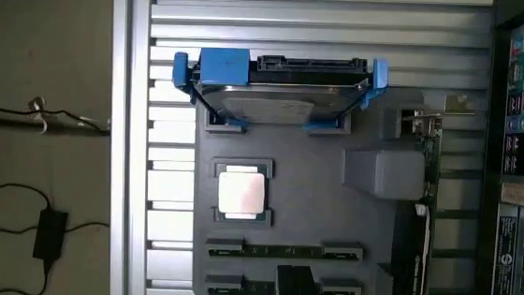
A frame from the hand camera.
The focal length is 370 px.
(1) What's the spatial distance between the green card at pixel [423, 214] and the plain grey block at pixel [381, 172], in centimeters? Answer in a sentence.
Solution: The plain grey block at pixel [381, 172] lies at a distance from the green card at pixel [423, 214] of about 8.9 centimeters.
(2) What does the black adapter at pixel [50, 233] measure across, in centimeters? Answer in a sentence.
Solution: A gripper closing on the black adapter at pixel [50, 233] needs an opening of about 9.2 centimeters.
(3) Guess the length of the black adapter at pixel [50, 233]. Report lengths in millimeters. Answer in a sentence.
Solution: The estimate for the length of the black adapter at pixel [50, 233] is 181 millimeters.
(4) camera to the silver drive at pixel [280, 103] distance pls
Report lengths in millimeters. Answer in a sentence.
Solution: The silver drive at pixel [280, 103] lies at roughly 239 millimeters from the camera.
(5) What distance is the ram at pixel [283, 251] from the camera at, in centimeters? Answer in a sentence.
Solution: The ram at pixel [283, 251] is at a depth of 35.4 centimeters.
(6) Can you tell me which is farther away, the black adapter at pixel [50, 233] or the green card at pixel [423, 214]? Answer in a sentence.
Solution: Of the pair the black adapter at pixel [50, 233] and the green card at pixel [423, 214], the one farther out is the black adapter.
